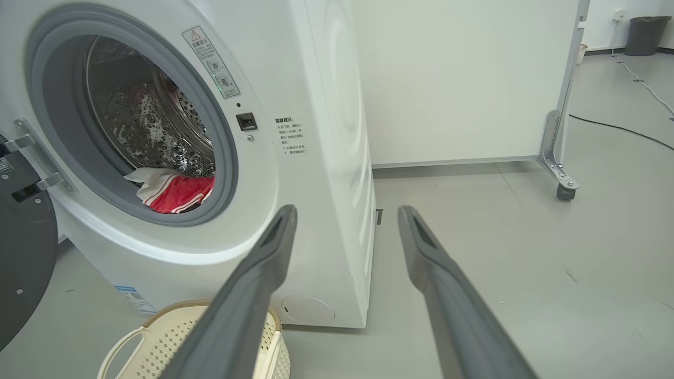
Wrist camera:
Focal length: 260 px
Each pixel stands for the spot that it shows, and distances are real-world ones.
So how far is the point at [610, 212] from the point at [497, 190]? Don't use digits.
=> Twelve inches.
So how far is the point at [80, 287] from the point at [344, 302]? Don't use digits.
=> Thirty-eight inches.
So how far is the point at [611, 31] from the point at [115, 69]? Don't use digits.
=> One hundred thirty-nine inches.
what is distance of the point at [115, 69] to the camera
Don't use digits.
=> Nineteen inches.
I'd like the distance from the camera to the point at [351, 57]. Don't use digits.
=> Twenty-one inches.
